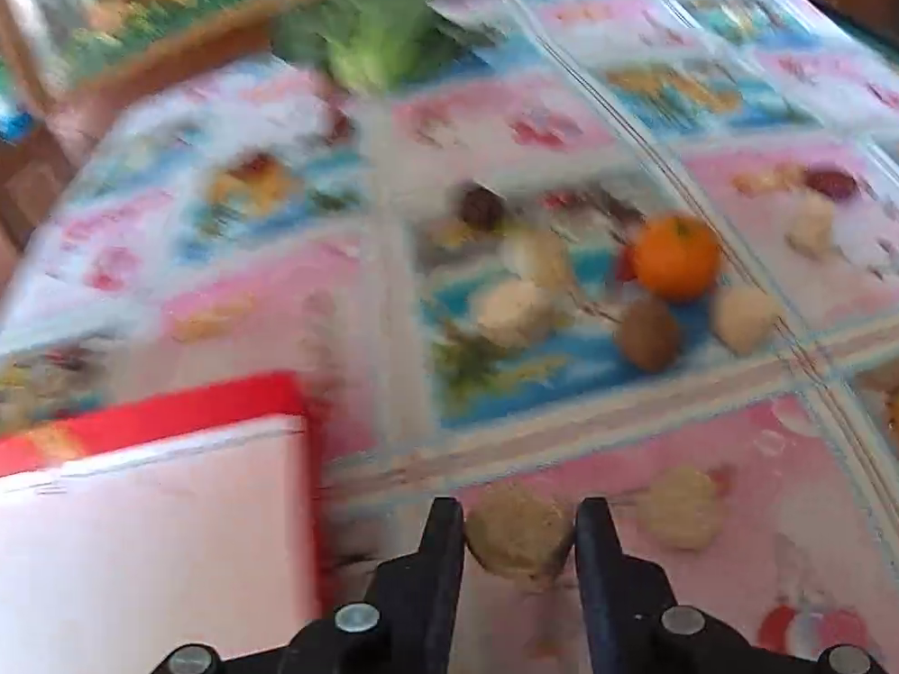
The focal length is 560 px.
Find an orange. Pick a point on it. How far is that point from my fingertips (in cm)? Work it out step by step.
Where the fingertips would meet: at (514, 521), depth ~ 13.1 cm
Orange: at (679, 252), depth ~ 19.0 cm
Forward = object depth - fingertip depth = 19.0 - 13.1 = 5.9 cm
Right of the fingertips ~ 5.9 cm
Down from the fingertips ~ -7.9 cm
Distance = sqrt(forward**2 + right**2 + down**2) = sqrt(5.9**2 + 5.9**2 + (-7.9)**2) = 11.5 cm
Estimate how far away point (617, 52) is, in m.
0.379
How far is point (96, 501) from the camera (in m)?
0.172
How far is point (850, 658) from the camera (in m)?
0.063
